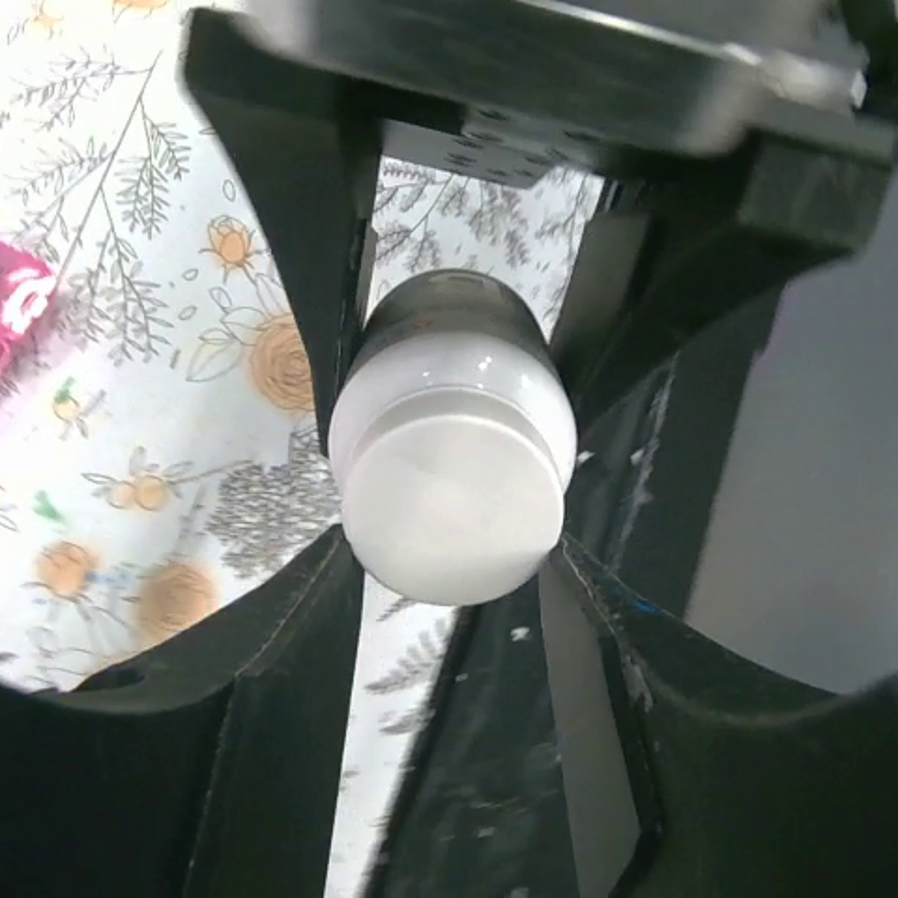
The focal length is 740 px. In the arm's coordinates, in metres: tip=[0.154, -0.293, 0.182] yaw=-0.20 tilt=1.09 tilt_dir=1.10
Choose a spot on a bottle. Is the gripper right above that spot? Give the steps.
Bottle: at (455, 431)
Where the gripper would land: (451, 544)
Error right in the image ≈ -0.014 m
Error up in the image ≈ 0.018 m
Image right, in the arm's axes = (cos(yaw), sin(yaw)) = (cos(-0.20), sin(-0.20)) = (0.980, -0.199)
Image up, in the arm's axes = (-sin(yaw), cos(yaw)) = (0.199, 0.980)
Move = error right × image right + error up × image up = -0.014 × (0.980, -0.199) + 0.018 × (0.199, 0.980) = (-0.010, 0.020) m
Target = tip + move = (0.154, -0.293) + (-0.010, 0.020) = (0.144, -0.273) m
Distance to move = √((-0.010)² + 0.020²) = 0.022 m
Lined up (within 0.02 m)? 0.022 ≥ 0.02, so no
